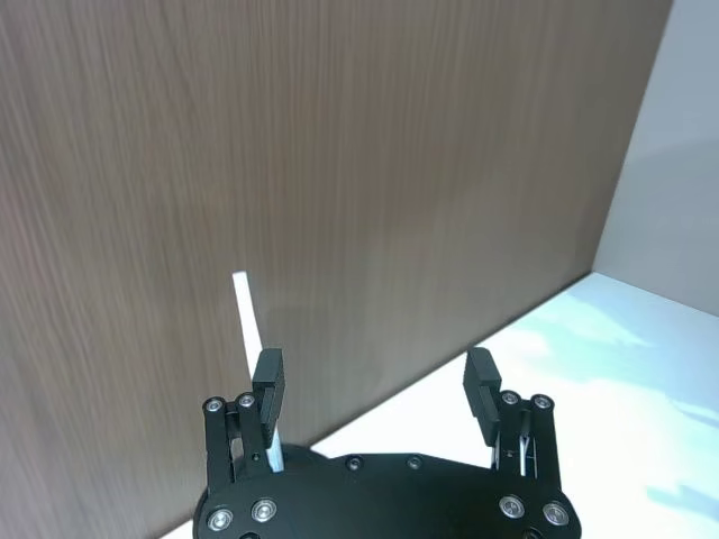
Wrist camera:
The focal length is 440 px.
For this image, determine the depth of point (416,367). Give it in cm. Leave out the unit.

45.5

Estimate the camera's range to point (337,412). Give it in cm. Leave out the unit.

39.4

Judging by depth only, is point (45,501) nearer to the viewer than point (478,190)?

Yes

